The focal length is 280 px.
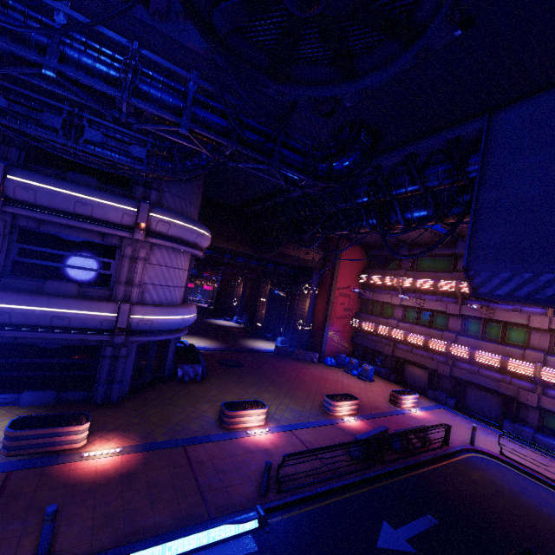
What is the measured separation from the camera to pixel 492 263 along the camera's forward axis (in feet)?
24.0

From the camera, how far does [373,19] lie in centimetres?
496

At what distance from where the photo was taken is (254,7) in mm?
5293

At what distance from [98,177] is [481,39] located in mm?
14150

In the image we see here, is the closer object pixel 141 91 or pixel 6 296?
pixel 141 91

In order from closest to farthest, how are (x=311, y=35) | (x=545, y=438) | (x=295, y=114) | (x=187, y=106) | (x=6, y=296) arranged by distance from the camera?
(x=311, y=35) < (x=187, y=106) < (x=295, y=114) < (x=6, y=296) < (x=545, y=438)

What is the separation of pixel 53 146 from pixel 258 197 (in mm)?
12071

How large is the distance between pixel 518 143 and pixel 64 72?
10613mm

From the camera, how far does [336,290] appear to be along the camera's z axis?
27938mm

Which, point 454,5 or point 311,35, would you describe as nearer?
point 454,5

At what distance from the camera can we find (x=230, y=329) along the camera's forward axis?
121ft

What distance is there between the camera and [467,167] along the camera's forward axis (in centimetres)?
930

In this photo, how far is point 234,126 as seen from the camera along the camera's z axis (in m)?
6.62

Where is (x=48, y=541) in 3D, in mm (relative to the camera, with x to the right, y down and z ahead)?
(-4957, 5728, 6020)

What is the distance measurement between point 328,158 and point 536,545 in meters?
14.5

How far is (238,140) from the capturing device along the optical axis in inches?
283

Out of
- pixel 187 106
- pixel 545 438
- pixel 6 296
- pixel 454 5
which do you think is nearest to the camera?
pixel 454 5

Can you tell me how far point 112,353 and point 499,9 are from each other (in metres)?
16.6

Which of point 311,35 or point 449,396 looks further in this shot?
point 449,396

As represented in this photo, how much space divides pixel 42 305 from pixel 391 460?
15.8 meters

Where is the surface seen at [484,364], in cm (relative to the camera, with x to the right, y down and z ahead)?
(1431, 603, 1920)

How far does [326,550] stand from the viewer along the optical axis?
299 inches

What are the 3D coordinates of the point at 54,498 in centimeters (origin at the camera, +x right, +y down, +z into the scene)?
(-604, 597, 750)
